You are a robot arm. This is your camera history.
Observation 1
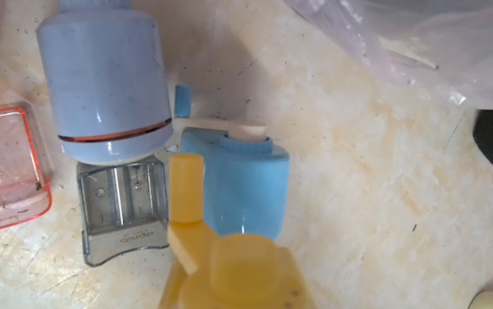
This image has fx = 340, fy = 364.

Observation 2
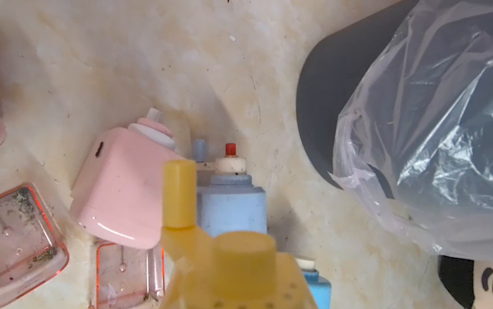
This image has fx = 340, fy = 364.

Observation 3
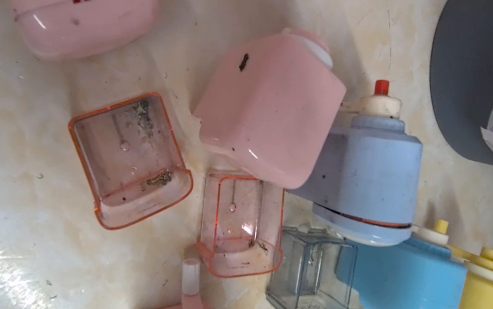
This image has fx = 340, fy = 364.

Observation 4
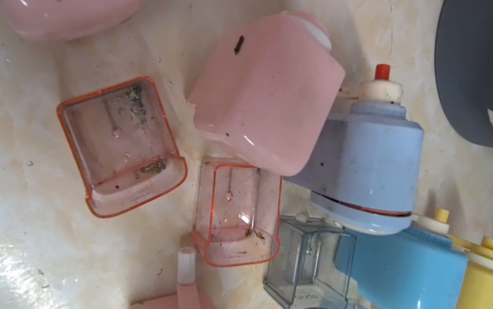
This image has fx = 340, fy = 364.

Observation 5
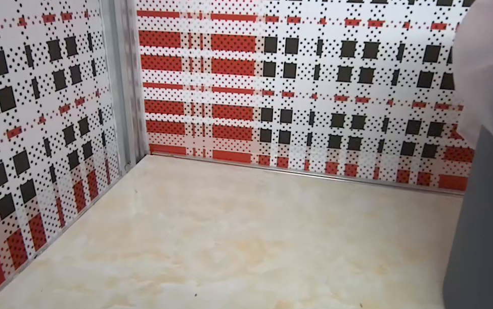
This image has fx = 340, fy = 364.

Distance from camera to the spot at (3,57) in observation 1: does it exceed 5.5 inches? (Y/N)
Y

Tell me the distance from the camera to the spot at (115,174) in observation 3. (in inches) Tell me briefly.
I'd say 8.4 inches.

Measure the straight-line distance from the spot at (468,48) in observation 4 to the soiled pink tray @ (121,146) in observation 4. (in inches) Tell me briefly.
Straight line: 11.3 inches.

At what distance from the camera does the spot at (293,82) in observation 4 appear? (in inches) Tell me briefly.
Close to 6.6 inches.

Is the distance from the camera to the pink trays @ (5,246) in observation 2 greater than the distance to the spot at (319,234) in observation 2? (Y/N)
N

